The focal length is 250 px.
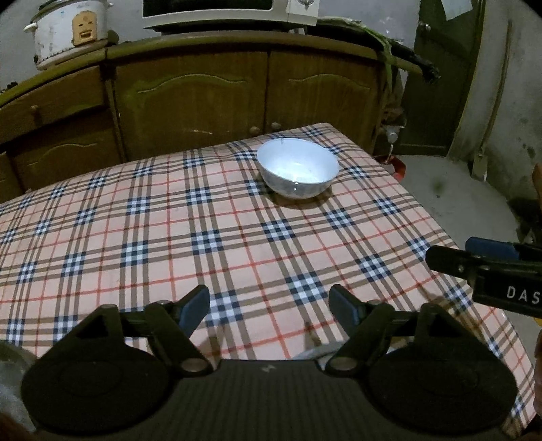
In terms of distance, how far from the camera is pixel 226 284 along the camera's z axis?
28.6 cm

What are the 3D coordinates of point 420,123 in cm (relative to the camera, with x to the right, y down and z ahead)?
(105.5, -76.1, 144.5)

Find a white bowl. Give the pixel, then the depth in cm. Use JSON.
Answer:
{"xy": [298, 169], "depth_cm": 42.8}

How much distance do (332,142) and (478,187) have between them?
70.48 inches

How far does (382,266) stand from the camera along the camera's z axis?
320 mm

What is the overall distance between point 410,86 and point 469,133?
899mm

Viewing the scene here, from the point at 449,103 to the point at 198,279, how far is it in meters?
2.06

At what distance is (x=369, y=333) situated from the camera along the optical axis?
7.7 centimetres

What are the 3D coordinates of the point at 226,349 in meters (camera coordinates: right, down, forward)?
(-0.045, 0.117, 0.230)

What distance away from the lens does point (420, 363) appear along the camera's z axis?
5.3 centimetres

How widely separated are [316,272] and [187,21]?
0.63 metres

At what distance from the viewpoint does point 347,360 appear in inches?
2.44

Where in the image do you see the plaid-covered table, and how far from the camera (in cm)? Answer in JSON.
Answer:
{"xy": [134, 237], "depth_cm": 31.9}

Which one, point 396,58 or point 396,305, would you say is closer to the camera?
point 396,305

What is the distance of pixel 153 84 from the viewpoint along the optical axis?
1.538 feet

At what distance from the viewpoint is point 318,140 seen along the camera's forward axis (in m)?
0.57

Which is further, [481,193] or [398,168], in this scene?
[481,193]

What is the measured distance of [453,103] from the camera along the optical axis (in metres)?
1.37

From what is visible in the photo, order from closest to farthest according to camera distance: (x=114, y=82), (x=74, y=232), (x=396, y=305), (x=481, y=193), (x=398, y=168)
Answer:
(x=396, y=305)
(x=74, y=232)
(x=114, y=82)
(x=398, y=168)
(x=481, y=193)
